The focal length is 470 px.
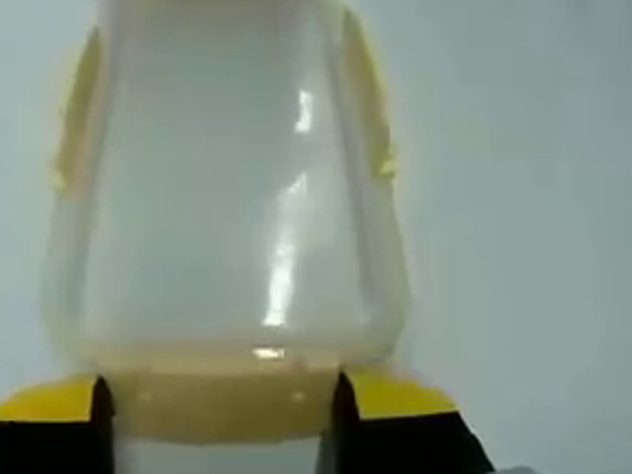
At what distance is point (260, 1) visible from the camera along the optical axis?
20.2 centimetres

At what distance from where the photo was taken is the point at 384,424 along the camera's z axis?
0.089 metres

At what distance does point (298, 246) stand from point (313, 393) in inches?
1.92

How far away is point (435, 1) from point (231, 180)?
0.151 m

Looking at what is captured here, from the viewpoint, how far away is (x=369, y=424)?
0.292ft

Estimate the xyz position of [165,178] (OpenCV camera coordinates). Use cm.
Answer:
(-5.2, -2.0, 15.8)

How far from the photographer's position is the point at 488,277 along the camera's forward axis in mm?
157

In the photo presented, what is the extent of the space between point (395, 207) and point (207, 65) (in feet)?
0.315

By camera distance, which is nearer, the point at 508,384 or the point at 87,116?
the point at 508,384

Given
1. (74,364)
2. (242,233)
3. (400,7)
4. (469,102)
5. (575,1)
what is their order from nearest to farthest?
(74,364), (242,233), (469,102), (400,7), (575,1)

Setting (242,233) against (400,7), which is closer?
(242,233)

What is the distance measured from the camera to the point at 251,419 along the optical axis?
12.5 cm

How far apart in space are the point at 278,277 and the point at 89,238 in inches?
2.52

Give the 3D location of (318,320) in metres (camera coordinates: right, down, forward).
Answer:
(0.001, 0.025, 0.143)

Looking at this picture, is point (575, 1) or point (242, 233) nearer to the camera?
point (242, 233)

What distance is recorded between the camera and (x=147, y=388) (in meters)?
0.119

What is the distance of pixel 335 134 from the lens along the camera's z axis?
17.2 cm

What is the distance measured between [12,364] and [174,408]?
5.7 cm

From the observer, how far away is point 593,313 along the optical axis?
154mm

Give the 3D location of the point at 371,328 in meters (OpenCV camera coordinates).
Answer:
(0.018, 0.029, 0.144)

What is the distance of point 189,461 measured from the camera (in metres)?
0.122

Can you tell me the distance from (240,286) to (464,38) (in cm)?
16.0

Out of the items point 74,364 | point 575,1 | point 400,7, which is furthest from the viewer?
point 575,1
